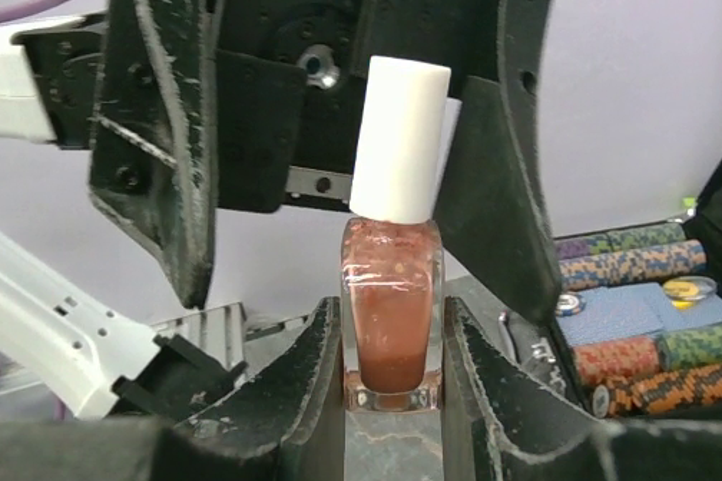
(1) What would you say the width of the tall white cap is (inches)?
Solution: 0.7 inches
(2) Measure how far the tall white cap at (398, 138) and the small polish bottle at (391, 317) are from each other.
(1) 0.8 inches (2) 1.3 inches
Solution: 2
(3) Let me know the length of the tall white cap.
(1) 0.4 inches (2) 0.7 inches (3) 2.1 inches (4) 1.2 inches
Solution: 4
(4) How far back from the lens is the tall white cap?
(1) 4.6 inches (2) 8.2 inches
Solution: 1
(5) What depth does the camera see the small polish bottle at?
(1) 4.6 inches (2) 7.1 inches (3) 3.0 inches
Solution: 1
